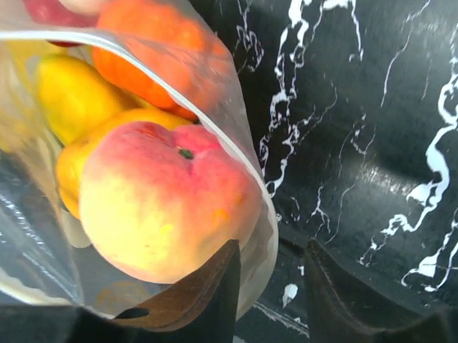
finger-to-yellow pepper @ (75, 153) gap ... 10.9 centimeters
